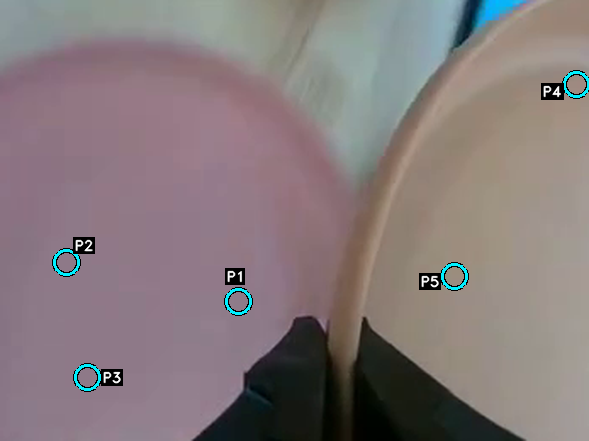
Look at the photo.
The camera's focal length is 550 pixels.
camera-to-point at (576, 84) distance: 13.9 cm
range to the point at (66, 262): 18.2 cm
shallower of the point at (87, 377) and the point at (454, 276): The point at (454, 276)
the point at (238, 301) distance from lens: 23.1 cm
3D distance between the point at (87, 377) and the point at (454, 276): 13.1 cm
